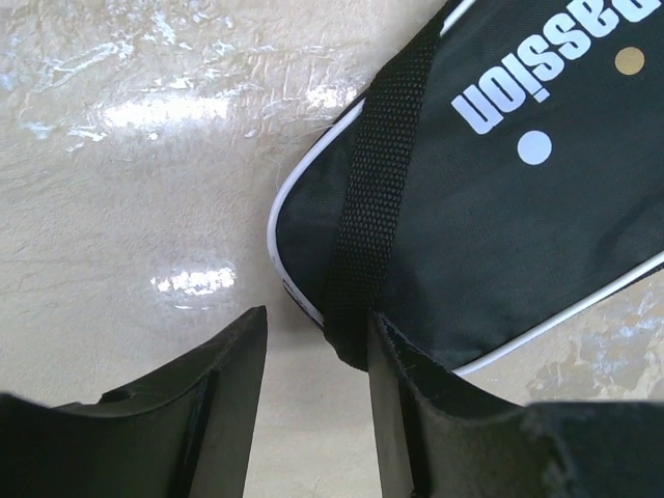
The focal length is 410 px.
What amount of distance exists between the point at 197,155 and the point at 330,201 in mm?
55

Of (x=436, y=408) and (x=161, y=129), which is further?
(x=161, y=129)

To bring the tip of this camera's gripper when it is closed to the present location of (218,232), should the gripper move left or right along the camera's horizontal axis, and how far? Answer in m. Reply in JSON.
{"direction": "left", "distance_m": 0.040}

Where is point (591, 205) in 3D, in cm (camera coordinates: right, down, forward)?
(9.0, -1.7, 14.3)

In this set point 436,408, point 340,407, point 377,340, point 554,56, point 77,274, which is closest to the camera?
point 436,408

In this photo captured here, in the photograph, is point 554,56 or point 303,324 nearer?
point 554,56

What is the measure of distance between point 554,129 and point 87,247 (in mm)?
181

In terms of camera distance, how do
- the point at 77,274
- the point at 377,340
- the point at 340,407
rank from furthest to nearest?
the point at 340,407
the point at 77,274
the point at 377,340

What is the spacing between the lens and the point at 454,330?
0.152 m

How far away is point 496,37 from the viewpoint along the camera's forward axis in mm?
136

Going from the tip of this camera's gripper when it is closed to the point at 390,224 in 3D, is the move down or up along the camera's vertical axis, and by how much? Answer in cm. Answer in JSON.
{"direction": "up", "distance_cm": 3.4}

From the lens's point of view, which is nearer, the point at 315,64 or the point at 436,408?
the point at 436,408

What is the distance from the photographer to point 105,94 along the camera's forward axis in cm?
14.5

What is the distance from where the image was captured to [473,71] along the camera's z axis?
13.8cm

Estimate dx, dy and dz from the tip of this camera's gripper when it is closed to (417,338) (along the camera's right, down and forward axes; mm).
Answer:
(38, 8, 5)

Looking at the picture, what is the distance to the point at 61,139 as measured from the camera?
0.486 feet

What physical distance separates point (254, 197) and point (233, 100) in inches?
1.45

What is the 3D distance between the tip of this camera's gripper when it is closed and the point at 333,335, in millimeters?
13

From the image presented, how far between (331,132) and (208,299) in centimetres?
8.5

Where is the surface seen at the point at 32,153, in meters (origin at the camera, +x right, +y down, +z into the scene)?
(-0.114, -0.037, 0.148)

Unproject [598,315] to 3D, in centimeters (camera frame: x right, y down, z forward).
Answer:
(12.1, 3.0, 18.6)

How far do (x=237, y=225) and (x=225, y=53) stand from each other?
0.208ft

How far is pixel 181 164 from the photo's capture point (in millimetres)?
154

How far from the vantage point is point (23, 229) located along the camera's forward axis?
0.156 m

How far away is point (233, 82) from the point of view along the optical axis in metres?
0.148

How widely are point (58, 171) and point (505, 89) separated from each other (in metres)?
0.166

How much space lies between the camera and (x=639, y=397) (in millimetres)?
201
